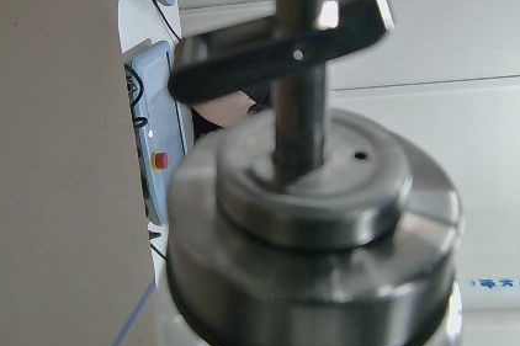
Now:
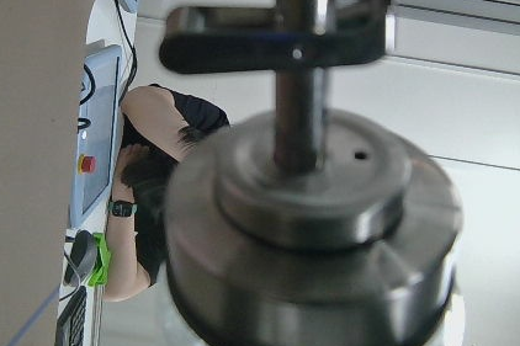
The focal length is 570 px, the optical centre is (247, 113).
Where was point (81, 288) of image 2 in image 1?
hidden
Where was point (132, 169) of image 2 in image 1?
hidden
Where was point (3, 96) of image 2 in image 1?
[44, 112]
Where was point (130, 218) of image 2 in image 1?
hidden
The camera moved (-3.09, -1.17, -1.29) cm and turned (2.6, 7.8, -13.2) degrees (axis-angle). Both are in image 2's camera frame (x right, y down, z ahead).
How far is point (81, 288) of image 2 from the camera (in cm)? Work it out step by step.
Same point in image 1: hidden, so can't triangulate
Depth by eye ≈ 115.0 cm
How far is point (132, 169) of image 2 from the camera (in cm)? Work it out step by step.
Same point in image 1: hidden, so can't triangulate
Depth by eye ≈ 132.7 cm
